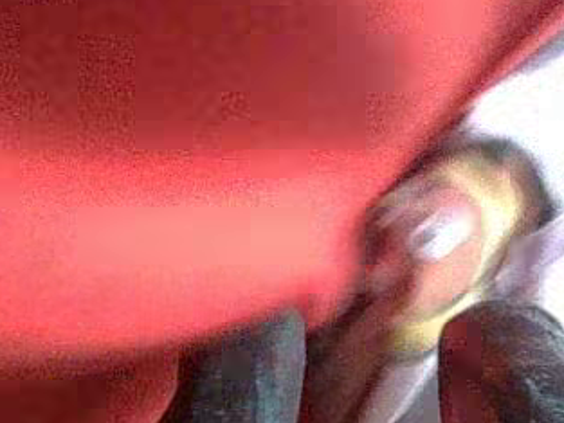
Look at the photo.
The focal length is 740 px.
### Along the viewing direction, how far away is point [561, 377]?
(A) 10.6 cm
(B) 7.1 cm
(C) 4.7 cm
B

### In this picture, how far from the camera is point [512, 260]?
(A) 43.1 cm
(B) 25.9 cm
B

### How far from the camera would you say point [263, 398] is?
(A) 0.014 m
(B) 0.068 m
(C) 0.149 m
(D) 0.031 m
B

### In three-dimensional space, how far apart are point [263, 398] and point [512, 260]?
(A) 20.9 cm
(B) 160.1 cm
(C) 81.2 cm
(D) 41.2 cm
A

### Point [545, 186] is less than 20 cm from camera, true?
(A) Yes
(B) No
B

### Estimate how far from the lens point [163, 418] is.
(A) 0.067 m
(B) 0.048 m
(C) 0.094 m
A

